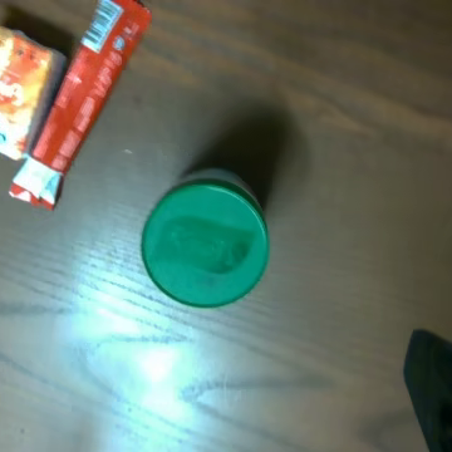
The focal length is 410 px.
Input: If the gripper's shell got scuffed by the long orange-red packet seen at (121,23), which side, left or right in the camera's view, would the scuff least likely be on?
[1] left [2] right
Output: 2
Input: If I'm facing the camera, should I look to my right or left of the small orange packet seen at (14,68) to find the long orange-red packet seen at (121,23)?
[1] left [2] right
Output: 1
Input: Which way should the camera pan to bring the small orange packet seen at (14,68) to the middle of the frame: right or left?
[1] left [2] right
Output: 1
